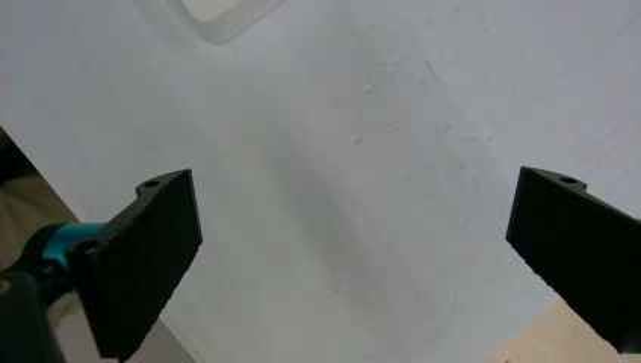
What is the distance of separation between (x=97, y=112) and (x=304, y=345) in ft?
0.645

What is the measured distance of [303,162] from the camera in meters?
0.212

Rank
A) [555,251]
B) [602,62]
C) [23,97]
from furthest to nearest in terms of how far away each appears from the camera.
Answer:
[602,62]
[23,97]
[555,251]

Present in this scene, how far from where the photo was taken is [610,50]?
0.746 ft

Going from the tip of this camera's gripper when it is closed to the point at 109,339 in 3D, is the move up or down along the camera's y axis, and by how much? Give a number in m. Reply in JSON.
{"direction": "down", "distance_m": 0.023}

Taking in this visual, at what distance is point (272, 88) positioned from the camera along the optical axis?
210 mm

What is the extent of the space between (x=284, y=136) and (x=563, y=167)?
193 mm

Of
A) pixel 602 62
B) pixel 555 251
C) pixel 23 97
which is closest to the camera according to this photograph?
pixel 555 251

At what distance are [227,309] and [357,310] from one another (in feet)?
0.276

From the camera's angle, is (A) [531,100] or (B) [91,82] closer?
(B) [91,82]

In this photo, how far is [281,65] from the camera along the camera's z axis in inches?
8.27

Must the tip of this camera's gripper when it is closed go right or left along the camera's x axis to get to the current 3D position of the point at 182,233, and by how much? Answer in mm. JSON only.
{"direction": "left", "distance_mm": 46}

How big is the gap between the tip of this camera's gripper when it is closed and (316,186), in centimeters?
10.1

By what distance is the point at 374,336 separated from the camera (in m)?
0.217

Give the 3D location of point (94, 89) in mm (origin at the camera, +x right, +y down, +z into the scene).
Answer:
(-139, -56, 201)

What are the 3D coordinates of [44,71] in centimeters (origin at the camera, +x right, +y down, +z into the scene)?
(-16.8, -6.7, 19.9)

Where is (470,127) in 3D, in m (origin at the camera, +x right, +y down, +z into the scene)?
(0.102, -0.036, 0.221)

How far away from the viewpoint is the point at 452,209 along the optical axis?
220 mm

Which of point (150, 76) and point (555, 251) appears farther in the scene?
point (150, 76)

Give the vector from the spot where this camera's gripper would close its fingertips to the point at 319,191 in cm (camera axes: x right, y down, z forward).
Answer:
(-0.9, 0.0, 10.0)

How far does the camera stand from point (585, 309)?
0.241 feet

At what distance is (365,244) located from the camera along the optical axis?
216mm

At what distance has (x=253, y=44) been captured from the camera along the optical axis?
20.8 cm

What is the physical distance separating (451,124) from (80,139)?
0.236 meters

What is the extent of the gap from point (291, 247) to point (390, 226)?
67mm

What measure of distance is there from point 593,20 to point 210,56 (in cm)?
26.1

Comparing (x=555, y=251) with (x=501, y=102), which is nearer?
(x=555, y=251)
